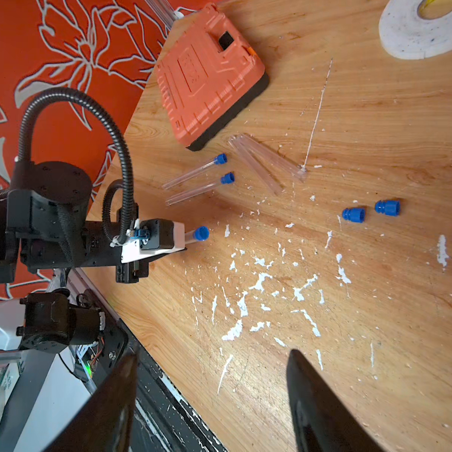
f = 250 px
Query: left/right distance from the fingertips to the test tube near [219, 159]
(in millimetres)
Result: Right: 7 millimeters.
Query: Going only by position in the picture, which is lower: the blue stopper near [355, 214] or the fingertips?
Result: The fingertips.
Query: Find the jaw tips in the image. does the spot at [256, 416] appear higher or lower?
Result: Lower.
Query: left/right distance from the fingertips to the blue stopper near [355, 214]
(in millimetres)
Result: Right: 159 millimeters.
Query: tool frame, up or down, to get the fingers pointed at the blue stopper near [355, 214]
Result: Down.
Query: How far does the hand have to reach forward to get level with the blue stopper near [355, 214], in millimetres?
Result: 199 millimeters.
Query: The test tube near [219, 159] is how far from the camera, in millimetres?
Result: 447 millimeters.
